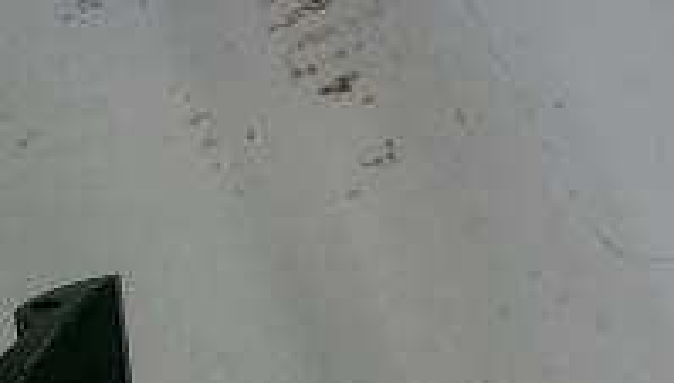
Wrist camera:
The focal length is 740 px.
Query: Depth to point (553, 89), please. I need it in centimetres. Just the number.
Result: 29.2
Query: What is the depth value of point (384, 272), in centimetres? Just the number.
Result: 26.6
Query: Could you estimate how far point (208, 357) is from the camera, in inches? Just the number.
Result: 10.0
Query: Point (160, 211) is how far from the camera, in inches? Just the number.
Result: 10.6
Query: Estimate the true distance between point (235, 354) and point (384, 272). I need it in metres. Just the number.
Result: 0.061
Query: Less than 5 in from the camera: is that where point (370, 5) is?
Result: no
